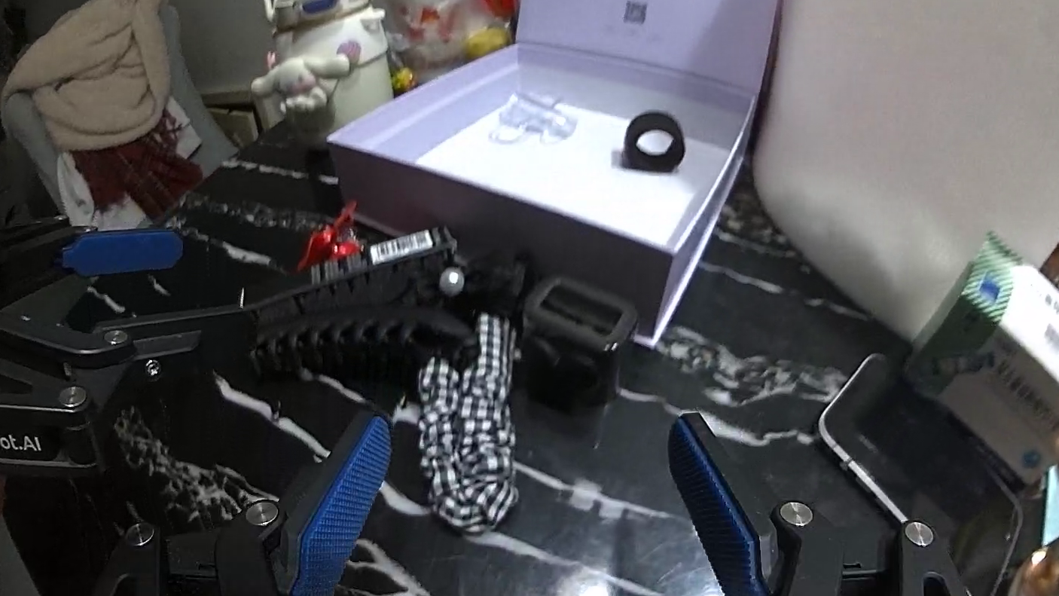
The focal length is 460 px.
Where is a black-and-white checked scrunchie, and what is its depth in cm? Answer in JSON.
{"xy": [465, 423], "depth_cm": 16.2}
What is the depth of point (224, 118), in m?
0.881
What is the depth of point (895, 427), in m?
0.167
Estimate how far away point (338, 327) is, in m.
0.197
